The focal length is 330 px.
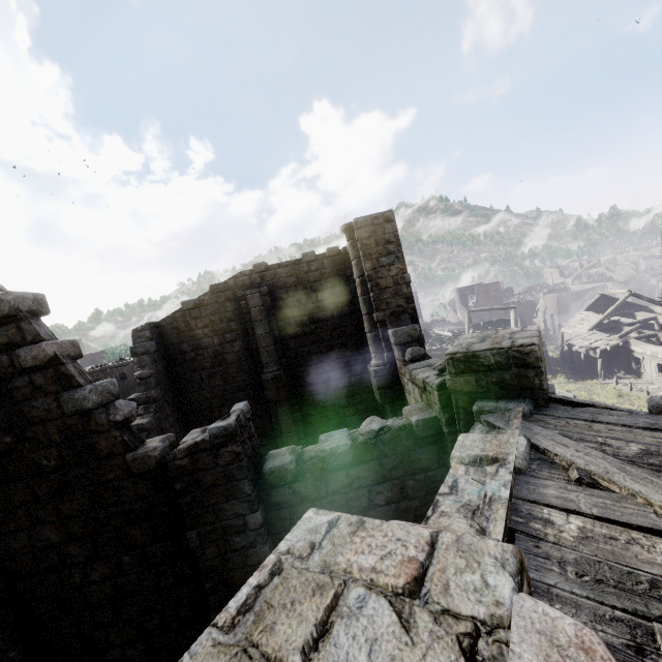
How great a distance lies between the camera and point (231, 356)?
1550cm

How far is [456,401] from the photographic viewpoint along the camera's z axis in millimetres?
5336

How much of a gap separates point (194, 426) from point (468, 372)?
1415 centimetres

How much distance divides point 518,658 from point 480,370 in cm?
426

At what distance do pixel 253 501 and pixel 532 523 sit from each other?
4.76 metres

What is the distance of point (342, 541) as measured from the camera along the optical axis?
1.89 metres

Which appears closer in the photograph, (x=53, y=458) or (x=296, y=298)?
(x=53, y=458)

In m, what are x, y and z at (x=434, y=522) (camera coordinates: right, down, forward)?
(0.89, 1.64, 2.83)

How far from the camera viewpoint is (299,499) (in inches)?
254

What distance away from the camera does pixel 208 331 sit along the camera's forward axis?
15.3 metres

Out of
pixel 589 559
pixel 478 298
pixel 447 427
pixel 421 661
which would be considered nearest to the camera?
pixel 421 661

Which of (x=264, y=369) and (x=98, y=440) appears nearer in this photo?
(x=98, y=440)

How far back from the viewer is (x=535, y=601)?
134 centimetres

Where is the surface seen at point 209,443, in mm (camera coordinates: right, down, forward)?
(-2162, 1996, 5887)

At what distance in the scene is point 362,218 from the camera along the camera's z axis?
10320 millimetres

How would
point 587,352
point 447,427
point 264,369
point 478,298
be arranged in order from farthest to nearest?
point 478,298 > point 587,352 > point 264,369 > point 447,427

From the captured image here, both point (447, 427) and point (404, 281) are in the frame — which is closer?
point (447, 427)

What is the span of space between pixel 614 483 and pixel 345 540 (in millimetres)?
2703

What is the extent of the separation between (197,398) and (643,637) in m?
16.0

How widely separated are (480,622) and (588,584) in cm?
156

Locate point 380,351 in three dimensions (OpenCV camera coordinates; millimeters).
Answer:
(1626, 667, 10953)

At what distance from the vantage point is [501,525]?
8.56 feet

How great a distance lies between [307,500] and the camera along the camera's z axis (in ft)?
21.2
